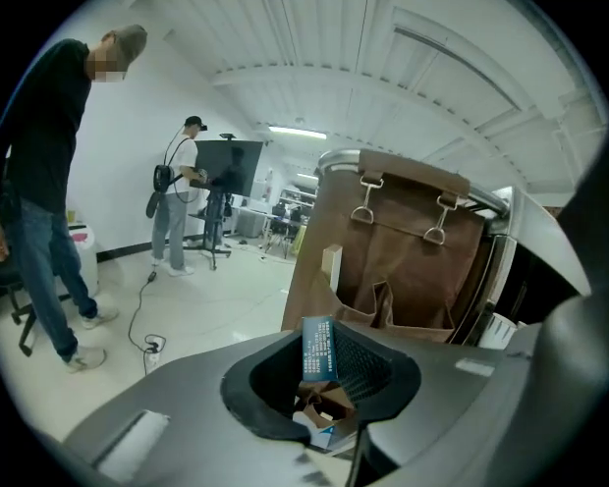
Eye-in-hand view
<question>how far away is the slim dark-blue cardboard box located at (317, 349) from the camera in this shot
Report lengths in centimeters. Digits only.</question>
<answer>8.5</answer>
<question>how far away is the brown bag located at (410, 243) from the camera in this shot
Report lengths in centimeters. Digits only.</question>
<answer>17.5</answer>
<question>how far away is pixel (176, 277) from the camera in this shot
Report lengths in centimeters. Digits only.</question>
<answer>124.6</answer>
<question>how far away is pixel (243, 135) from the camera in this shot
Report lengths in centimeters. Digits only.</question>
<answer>258.9</answer>
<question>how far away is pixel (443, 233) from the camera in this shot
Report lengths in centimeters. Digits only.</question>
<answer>14.8</answer>
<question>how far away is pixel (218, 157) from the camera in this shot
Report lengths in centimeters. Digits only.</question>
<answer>159.8</answer>
